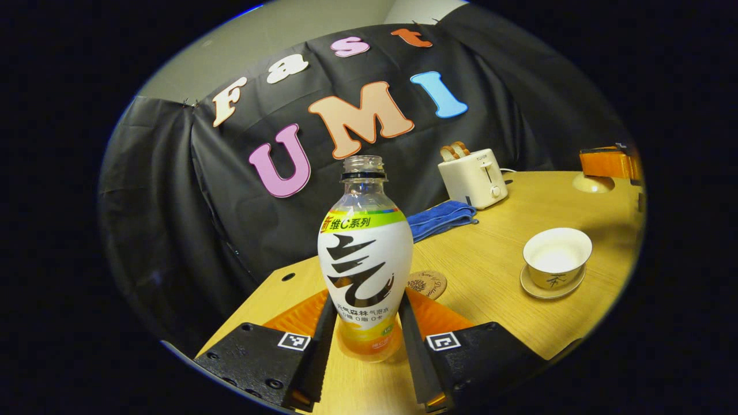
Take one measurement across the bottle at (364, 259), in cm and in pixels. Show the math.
True size ≈ 5.3 cm
Edges: (319, 259), (411, 259)
Size in pixels = 411 − 319 = 92 px
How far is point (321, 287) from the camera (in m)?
0.401
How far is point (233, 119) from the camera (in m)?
0.633
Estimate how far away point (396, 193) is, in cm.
70.0
